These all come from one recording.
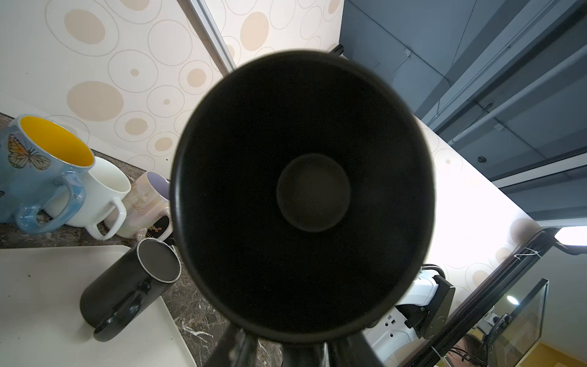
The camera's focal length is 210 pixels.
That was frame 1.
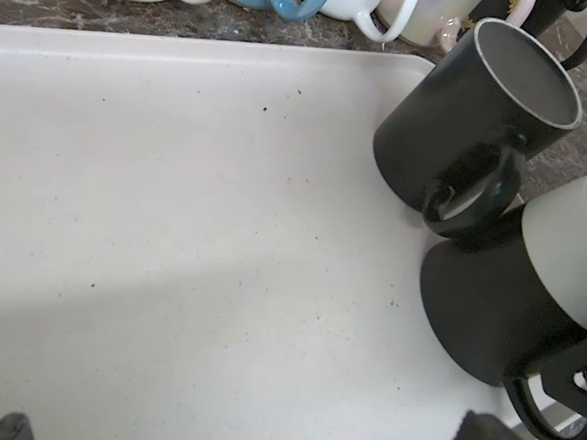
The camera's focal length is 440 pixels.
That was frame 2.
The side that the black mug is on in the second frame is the right.
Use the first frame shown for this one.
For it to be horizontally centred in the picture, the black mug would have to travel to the right.
